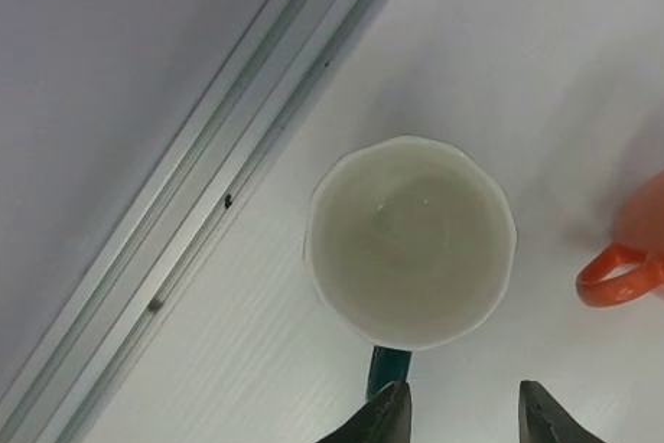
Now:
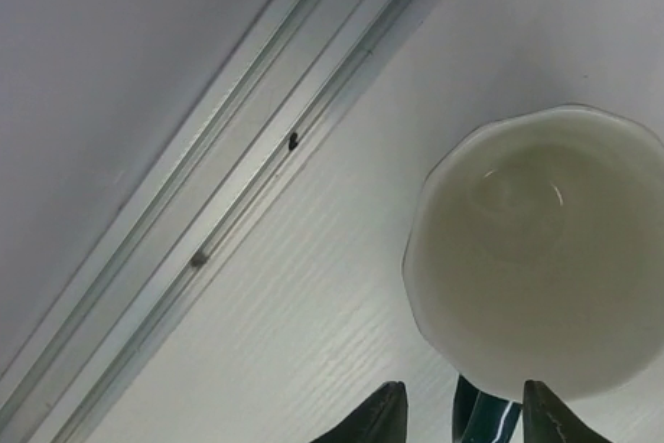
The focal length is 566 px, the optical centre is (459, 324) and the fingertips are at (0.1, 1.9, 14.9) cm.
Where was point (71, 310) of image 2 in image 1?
[43, 363]
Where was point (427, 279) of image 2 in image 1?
[332, 276]
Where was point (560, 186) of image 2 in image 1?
[431, 206]
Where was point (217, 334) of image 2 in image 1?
[173, 364]
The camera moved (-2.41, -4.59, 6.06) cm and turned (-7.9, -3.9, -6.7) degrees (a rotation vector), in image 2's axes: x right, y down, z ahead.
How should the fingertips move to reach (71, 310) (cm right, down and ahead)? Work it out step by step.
In image 1: (43, 363)
Lens distortion: small
Without the rotation = (43, 363) rotated by (7.9, 3.9, 6.7) degrees = (100, 240)
Parallax in y = 240 - 310 = -70 px
Pixels from centre = 240 - 324 = -84 px
Depth = (focal length × move down - pixels from centre × move ahead) / parallax = (566 × (-4.59) - (-84) × 6.06) / (-70) = (-2597.94 - (-509.04)) / (-70) = -2088.9 / (-70) = 29.8 cm
Right of the camera ≈ -20.7 cm
Down from the camera ≈ -0.7 cm
Offset = (right, down, depth) - fingertips = (-20.7, -0.7, 29.8) - (0.1, 1.9, 14.9) = (-20.8, -2.6, 14.9) cm
Between the fingers? no
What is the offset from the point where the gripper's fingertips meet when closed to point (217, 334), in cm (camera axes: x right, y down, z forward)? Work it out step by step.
In image 1: (173, 364)
Lens distortion: small
Without the rotation = (173, 364) rotated by (7.9, 3.9, 6.7) degrees = (221, 255)
Parallax in y = 255 - 334 = -79 px
Pixels from centre = 255 - 324 = -69 px
Depth = (focal length × move down - pixels from centre × move ahead) / parallax = (566 × (-4.59) - (-69) × 6.06) / (-79) = (-2597.94 - (-418.14)) / (-79) = -2179.8 / (-79) = 27.6 cm
Right of the camera = (x - centre x) × depth / focal length = (217 - 459) × 27.6 / 566 = -11.8 cm
Down from the camera = (y - centre y) × depth / focal length = (334 - 324) × 27.6 / 566 = 0.5 cm
Offset = (right, down, depth) - fingertips = (-11.8, 0.5, 27.6) - (0.1, 1.9, 14.9) = (-11.9, -1.4, 12.7) cm
Between the fingers? no
